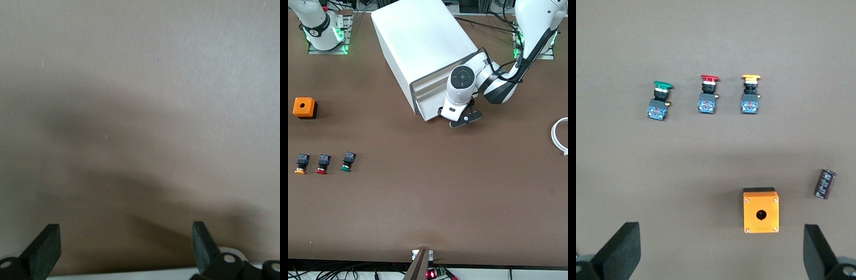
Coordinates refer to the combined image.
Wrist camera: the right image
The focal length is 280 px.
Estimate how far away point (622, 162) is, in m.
0.622
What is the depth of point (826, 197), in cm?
61.2
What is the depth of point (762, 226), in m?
0.581
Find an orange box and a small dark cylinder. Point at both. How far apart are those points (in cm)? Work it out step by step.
Orange box: pixel (761, 209), depth: about 57.6 cm
Small dark cylinder: pixel (824, 183), depth: about 61.2 cm
Gap across the image: about 14.9 cm
Depth gap = 61.2 - 57.6 = 3.6 cm
Total distance = sqrt(gap across the image^2 + depth gap^2) = sqrt(14.9^2 + 3.6^2) = 15.3 cm
